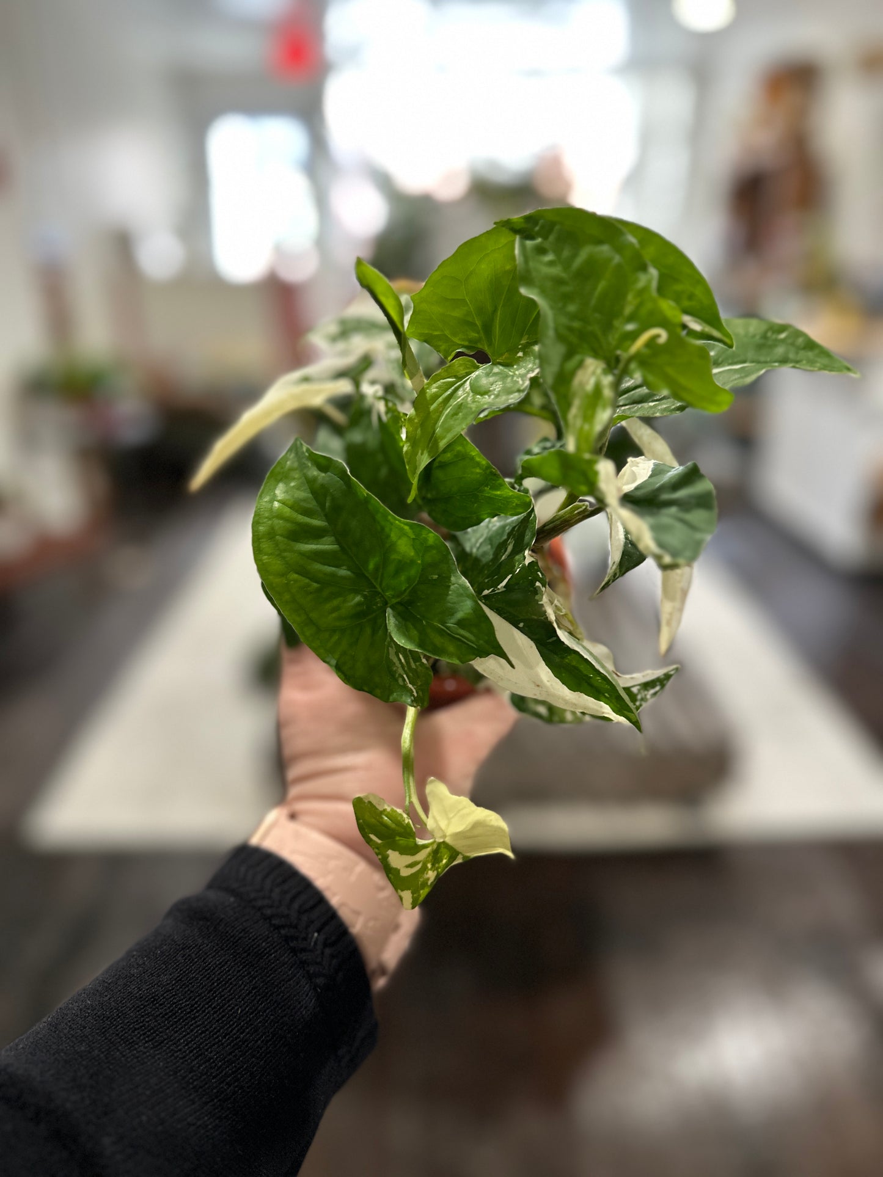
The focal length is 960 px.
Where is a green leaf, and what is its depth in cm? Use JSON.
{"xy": [362, 580], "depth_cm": 30.9}
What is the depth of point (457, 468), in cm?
31.1
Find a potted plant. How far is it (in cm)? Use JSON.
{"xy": [475, 532], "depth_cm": 31.9}
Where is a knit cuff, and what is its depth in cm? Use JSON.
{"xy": [310, 945], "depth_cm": 36.5}
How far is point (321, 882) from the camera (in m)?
0.385
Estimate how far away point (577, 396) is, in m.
0.260
